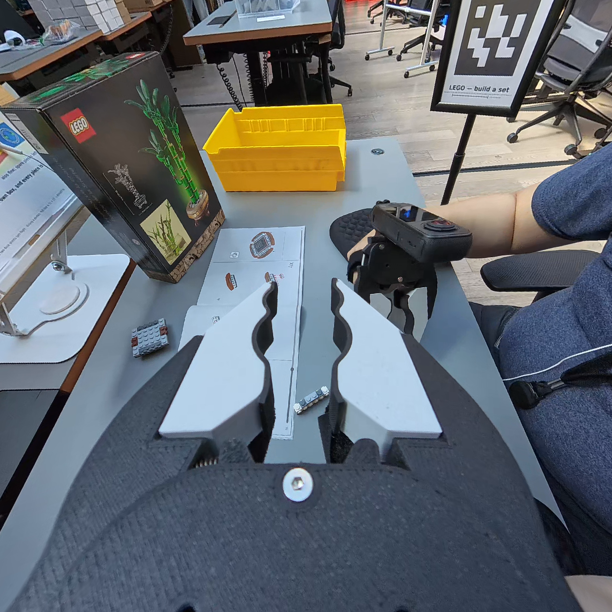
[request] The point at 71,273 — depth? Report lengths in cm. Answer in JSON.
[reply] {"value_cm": 48.3}
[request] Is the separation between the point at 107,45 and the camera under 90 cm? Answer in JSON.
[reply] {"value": false}
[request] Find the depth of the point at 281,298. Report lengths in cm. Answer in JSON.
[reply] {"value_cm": 42.2}
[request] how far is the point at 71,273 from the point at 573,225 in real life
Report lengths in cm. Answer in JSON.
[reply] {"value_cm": 80.2}
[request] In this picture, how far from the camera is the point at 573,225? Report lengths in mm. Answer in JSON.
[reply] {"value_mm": 331}
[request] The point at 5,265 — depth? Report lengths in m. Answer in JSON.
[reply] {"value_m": 0.297}
